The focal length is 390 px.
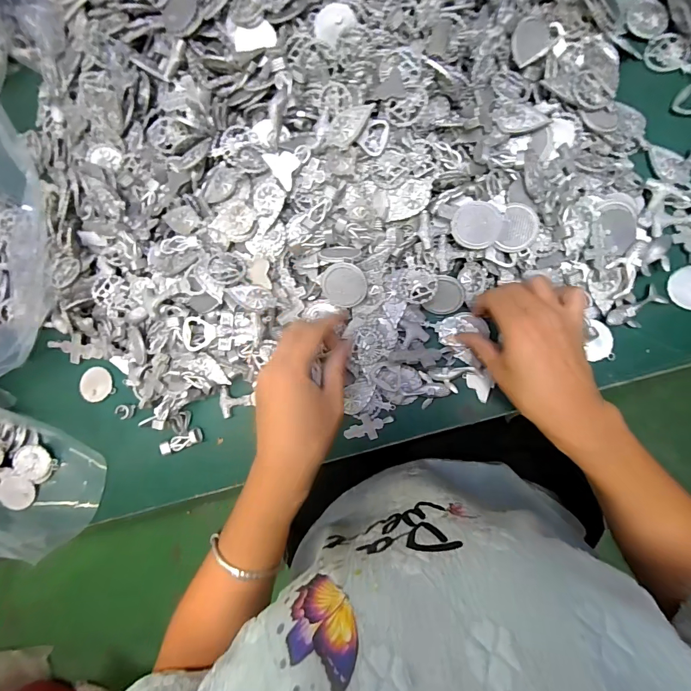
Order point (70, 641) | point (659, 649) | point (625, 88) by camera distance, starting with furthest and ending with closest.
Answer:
point (70, 641)
point (625, 88)
point (659, 649)

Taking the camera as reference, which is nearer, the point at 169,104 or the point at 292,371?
the point at 292,371

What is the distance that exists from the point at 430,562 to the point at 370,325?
0.197 metres

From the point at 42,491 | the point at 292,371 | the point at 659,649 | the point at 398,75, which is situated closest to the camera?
the point at 659,649

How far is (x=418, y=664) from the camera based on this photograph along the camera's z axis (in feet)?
0.564

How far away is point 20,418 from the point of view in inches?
16.74

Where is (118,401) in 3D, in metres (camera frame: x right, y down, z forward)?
(-0.244, 0.061, 0.416)

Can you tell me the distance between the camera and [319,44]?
0.335 meters

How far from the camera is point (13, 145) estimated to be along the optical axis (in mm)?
334

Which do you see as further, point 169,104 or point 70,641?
point 70,641

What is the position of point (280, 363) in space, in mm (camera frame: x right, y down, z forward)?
(-44, 13, 265)

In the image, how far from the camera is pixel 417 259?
345 millimetres

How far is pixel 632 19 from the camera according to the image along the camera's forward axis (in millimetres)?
354

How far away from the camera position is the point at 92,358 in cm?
42.4

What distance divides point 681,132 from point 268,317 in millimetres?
405

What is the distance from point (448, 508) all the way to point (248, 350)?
213mm

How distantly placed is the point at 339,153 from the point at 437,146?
84 millimetres

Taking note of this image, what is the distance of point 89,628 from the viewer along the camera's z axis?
1.192 meters

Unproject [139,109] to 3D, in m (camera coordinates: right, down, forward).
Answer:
(-0.201, -0.230, 0.377)

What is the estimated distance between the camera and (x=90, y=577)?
3.929 ft

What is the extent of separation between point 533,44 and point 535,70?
0.89 inches

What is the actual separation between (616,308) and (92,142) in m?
0.509
